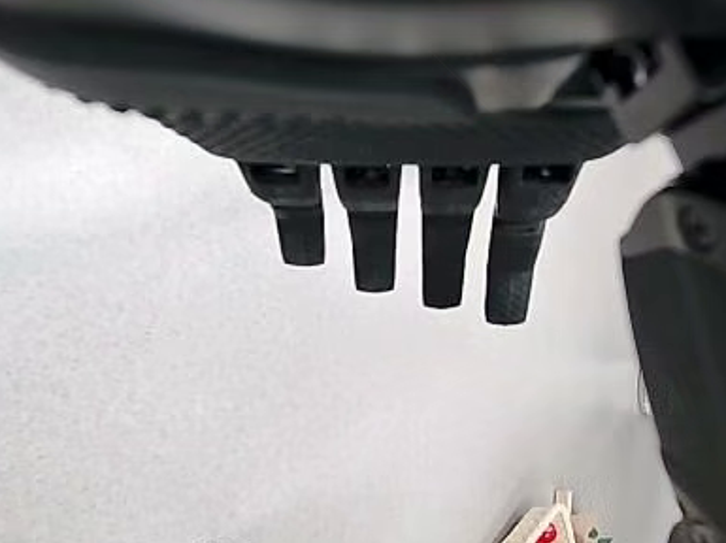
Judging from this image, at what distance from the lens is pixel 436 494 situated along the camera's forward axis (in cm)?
95.9

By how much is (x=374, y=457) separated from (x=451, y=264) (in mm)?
742

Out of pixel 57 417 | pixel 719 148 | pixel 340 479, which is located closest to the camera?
pixel 719 148

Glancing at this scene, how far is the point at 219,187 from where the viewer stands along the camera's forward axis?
65.3cm

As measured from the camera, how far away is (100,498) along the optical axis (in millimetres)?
527

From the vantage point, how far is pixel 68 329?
522mm

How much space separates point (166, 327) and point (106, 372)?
7.5 cm

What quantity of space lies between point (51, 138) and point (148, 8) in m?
0.54

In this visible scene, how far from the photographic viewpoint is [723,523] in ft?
0.24

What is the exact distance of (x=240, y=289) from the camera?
66.5 cm

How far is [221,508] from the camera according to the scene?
62.3cm

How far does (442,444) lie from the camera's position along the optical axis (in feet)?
3.20

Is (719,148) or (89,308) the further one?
(89,308)

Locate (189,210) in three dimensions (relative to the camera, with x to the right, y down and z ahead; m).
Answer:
(-0.180, -0.063, 0.623)

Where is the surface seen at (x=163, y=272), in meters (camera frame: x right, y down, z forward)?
(-0.200, 0.001, 0.594)

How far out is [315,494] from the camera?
29.13 inches

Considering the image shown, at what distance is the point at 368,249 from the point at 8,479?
473 mm

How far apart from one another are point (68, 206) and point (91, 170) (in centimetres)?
4.0

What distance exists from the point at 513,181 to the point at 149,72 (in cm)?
7.0

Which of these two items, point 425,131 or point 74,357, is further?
point 74,357

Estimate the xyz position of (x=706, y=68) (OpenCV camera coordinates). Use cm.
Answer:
(3.4, -2.0, 5.7)

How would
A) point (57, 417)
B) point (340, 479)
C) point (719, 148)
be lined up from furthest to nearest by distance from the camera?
1. point (340, 479)
2. point (57, 417)
3. point (719, 148)

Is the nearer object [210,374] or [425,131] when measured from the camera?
[425,131]
